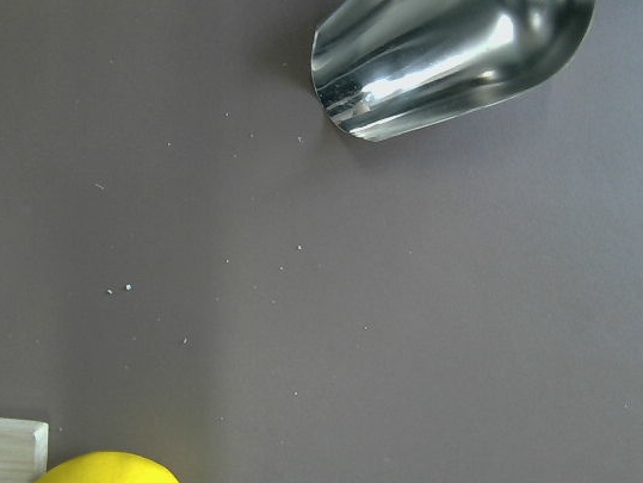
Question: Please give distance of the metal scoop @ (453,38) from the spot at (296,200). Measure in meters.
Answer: approximately 0.124 m

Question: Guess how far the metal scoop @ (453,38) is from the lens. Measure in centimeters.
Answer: approximately 29.6 cm

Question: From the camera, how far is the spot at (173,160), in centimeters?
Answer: approximately 31.9 cm

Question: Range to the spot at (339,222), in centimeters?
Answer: approximately 32.7 cm

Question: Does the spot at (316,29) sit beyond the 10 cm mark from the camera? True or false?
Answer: true

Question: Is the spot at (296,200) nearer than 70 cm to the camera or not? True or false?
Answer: true

